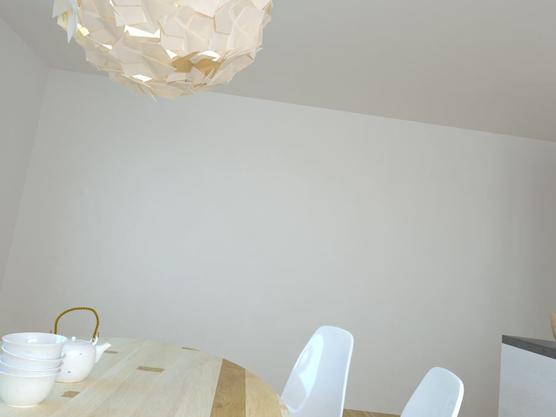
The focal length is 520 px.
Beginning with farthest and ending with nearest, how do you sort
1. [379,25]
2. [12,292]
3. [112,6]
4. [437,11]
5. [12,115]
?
[12,292] → [12,115] → [379,25] → [437,11] → [112,6]

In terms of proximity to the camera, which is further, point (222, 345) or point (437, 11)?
point (222, 345)

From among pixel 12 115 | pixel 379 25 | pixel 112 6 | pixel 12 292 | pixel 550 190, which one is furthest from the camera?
pixel 550 190

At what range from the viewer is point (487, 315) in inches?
194

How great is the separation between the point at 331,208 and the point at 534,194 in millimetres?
2003

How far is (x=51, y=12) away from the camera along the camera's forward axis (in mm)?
3653

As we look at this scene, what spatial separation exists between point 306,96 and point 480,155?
183cm

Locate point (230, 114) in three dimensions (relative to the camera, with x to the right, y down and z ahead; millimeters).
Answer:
(-458, -896, 4961)

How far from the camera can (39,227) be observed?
4.74 m

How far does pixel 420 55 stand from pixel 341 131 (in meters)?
1.52

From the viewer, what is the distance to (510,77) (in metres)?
3.74

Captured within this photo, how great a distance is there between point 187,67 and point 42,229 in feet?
12.6

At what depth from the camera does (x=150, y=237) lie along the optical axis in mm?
4795

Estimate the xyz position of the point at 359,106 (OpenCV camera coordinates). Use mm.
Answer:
(765, -950, 4841)

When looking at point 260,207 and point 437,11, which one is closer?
point 437,11

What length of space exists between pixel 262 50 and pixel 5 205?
2.55m

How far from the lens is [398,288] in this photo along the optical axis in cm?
489

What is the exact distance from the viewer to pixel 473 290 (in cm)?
493

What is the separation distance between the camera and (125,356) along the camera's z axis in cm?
206

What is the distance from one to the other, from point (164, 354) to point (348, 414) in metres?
2.82

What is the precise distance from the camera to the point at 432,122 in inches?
198

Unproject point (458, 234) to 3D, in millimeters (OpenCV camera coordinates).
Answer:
(1708, 243, 4980)

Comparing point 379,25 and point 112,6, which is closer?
point 112,6
